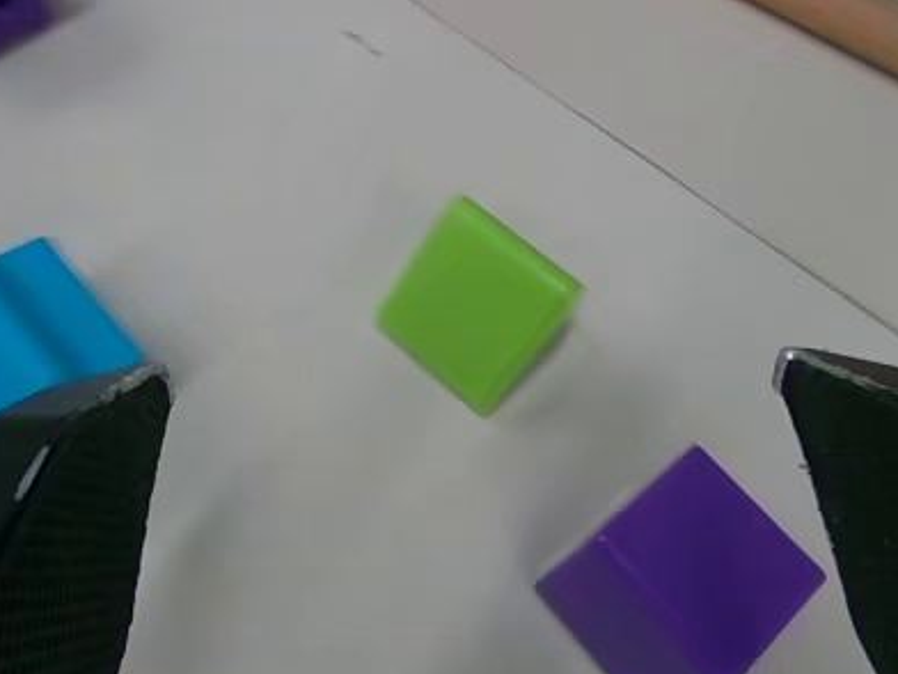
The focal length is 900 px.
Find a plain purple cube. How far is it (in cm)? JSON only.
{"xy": [681, 576], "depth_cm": 12.8}
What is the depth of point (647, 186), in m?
0.22
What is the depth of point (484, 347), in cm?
16.5
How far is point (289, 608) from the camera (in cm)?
14.4
